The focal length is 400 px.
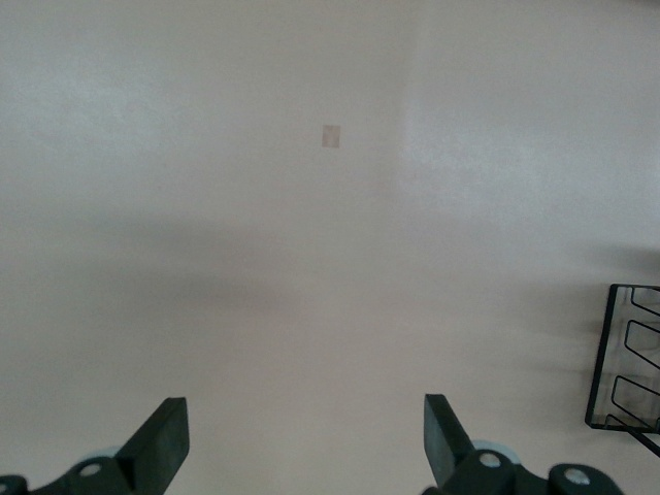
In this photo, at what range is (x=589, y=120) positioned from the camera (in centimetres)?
54.7

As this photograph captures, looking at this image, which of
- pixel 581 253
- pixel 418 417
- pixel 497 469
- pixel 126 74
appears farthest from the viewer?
pixel 418 417

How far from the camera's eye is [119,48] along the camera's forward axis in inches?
21.06

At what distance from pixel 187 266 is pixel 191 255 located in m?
0.018

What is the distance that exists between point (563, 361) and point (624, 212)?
23.5 cm

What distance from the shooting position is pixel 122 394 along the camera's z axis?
614mm

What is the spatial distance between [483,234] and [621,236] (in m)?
0.201

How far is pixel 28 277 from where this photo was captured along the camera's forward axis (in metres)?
0.586

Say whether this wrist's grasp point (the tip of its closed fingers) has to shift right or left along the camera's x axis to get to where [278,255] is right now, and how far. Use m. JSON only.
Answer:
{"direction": "left", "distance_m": 0.068}

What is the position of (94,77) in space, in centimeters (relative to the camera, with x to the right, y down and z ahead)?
(-32.6, -23.8, 54.1)

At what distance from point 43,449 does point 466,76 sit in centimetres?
84.8

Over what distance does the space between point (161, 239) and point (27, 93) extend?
266mm

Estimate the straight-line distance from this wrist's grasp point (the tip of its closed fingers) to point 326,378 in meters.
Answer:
0.463

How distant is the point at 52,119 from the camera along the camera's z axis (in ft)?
1.803

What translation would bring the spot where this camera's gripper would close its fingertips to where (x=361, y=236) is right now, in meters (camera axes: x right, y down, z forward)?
(0.051, -0.084, 0.410)

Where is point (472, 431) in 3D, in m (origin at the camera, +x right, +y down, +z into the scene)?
(0.218, 0.281, 0.621)

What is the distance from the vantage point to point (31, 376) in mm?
610

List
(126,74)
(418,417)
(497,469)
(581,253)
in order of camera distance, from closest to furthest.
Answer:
(497,469)
(126,74)
(581,253)
(418,417)

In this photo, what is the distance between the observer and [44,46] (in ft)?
1.755

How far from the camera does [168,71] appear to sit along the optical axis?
1.770 ft

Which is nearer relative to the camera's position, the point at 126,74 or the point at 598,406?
the point at 126,74

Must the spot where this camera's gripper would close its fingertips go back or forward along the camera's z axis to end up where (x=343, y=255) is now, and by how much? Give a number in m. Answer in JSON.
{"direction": "forward", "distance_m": 0.414}

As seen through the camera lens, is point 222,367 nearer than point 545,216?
No

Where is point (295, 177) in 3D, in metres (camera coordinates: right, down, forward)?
(-0.053, -0.104, 0.562)

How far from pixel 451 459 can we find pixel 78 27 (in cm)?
66.6

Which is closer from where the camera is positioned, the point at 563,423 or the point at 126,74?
the point at 126,74

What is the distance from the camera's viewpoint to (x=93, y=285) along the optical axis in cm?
58.7
